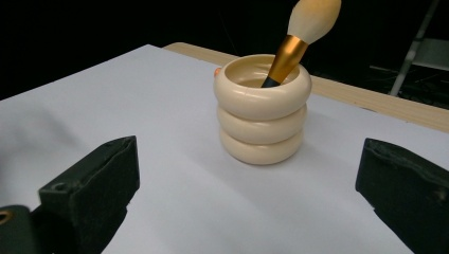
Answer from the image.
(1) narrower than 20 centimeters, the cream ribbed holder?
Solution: Yes.
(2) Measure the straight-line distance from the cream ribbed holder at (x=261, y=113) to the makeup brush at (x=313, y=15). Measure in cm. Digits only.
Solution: 10.1
